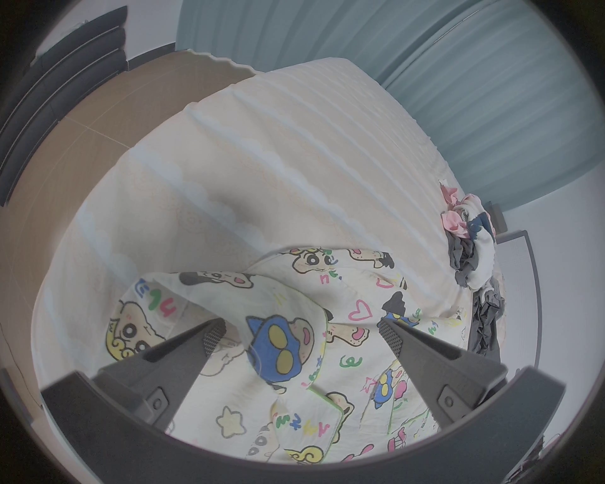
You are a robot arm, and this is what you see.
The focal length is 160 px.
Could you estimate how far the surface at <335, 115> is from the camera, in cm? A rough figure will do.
25 centimetres.
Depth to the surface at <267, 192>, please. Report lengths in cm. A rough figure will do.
14 centimetres.
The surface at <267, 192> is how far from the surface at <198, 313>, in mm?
111 millimetres.
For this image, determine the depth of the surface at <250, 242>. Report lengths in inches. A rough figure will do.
5 inches.
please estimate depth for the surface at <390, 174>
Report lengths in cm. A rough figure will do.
26 centimetres.
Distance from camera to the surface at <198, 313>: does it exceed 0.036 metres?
Yep.
